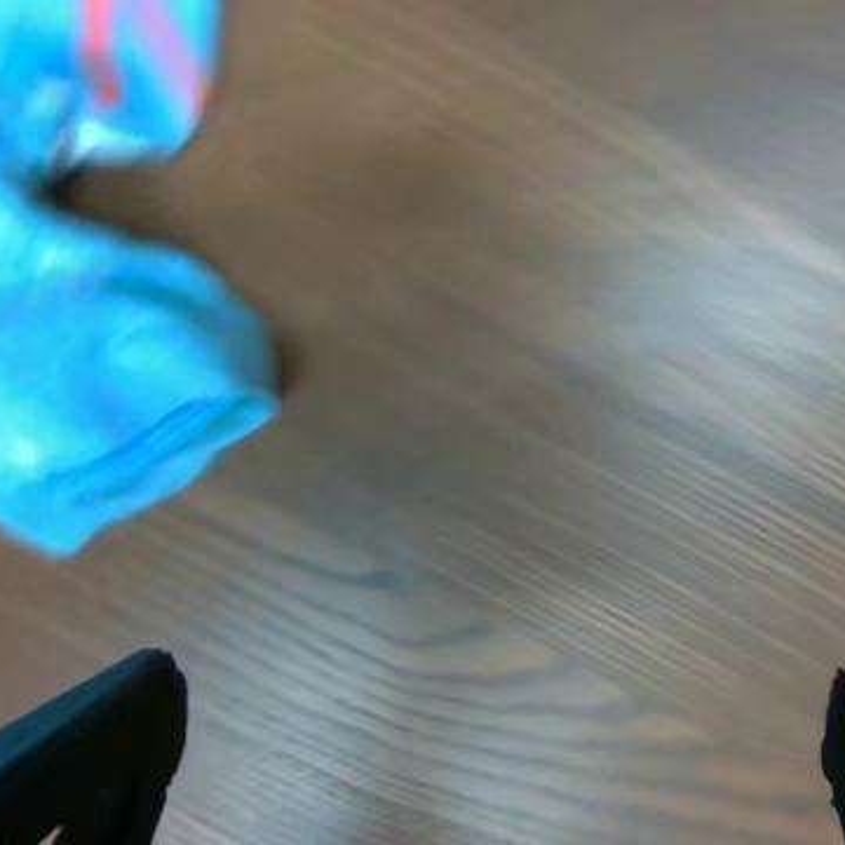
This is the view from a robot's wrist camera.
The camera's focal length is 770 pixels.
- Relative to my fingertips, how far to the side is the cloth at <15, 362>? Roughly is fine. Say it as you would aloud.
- Fifteen centimetres to the left.
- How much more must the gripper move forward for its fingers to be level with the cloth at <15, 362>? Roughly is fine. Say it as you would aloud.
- Fourteen centimetres.
